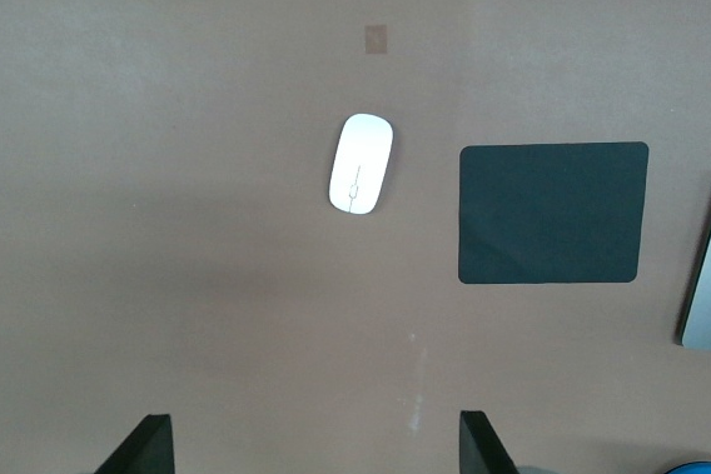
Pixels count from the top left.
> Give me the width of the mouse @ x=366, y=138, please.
The mouse @ x=366, y=138: about 5.7 cm.
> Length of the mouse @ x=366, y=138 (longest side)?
It comes to about 11.2 cm.
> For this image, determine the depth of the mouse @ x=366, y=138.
Close to 54.4 cm.
